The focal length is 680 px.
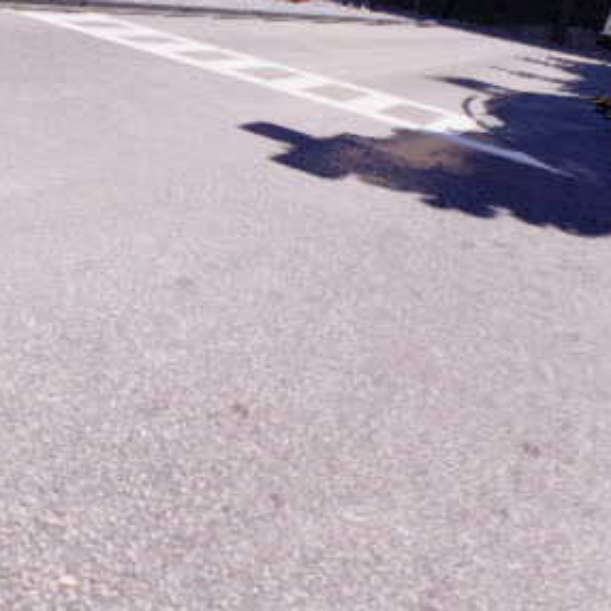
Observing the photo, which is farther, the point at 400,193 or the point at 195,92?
the point at 195,92

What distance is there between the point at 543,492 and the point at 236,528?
59.2 inches

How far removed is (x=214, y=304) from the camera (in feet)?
13.4

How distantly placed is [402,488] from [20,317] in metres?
1.99

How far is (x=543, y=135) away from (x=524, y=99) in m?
5.61

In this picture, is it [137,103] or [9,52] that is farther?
[9,52]

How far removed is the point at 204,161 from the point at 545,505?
444 cm

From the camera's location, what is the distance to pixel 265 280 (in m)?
4.57

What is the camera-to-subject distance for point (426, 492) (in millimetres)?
3178

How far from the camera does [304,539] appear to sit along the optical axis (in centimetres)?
272

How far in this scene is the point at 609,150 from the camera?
12318 millimetres

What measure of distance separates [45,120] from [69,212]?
2402 millimetres

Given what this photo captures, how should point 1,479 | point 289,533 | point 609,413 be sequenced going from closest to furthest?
point 1,479 → point 289,533 → point 609,413

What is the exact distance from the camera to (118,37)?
1264 centimetres

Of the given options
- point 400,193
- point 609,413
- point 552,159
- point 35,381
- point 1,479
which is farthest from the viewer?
point 552,159

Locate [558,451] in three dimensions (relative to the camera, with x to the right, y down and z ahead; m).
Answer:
(1.19, 0.67, 3.76)

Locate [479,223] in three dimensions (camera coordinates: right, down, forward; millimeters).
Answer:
(1633, -849, 6988)

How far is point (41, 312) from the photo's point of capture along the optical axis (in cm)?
348

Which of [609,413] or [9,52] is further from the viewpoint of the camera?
[9,52]

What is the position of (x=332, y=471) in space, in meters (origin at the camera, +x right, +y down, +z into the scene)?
(0.08, 0.68, 3.11)

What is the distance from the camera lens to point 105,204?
500 centimetres

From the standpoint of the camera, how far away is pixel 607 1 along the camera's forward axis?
6185 cm

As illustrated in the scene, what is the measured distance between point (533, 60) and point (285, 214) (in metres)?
32.7
